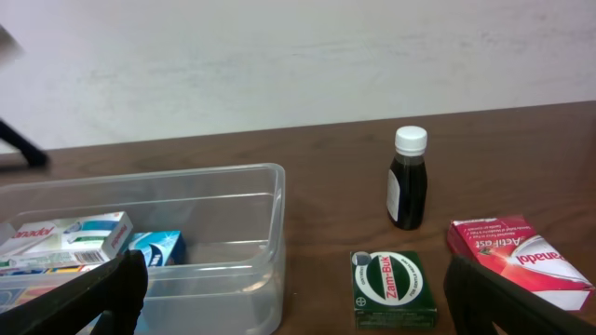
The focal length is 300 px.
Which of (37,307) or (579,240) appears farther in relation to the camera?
(579,240)

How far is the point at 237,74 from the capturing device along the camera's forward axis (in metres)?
0.554

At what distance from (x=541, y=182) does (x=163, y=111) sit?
2.050 feet

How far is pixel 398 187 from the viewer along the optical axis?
316 mm

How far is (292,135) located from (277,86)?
0.097 meters

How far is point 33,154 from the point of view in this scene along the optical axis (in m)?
0.266

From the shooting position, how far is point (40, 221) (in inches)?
12.52

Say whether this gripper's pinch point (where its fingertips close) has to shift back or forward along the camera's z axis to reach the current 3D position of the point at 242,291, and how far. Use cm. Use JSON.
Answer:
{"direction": "forward", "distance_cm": 10.9}

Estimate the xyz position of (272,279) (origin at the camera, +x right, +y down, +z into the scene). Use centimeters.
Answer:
(-1.5, 7.7, 20.4)

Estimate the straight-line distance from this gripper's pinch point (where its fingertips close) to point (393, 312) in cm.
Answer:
17.7

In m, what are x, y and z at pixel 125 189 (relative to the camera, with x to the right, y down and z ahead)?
(-0.175, 0.024, 0.310)

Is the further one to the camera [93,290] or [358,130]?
[358,130]

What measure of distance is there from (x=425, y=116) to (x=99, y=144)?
2.204 feet

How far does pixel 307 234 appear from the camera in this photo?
0.351 metres

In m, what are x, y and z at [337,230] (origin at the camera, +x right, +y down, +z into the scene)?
(0.049, 0.074, 0.351)

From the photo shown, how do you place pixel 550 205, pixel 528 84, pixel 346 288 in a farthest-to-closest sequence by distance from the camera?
1. pixel 528 84
2. pixel 550 205
3. pixel 346 288

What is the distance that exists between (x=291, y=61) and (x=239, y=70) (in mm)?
96

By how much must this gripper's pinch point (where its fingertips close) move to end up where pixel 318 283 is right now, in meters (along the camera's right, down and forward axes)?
(0.023, 0.079, 0.197)

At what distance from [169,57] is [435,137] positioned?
48.7cm

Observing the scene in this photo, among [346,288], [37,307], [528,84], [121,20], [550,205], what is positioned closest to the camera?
[37,307]

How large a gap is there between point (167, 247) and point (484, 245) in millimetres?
300

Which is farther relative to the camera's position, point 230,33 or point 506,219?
point 230,33

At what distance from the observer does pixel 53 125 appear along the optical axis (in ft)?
2.005

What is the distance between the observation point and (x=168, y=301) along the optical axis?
206mm

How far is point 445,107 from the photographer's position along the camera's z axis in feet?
1.915

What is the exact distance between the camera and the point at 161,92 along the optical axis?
573 millimetres

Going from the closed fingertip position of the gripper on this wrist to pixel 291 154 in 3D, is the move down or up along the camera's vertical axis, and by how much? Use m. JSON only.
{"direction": "up", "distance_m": 0.056}
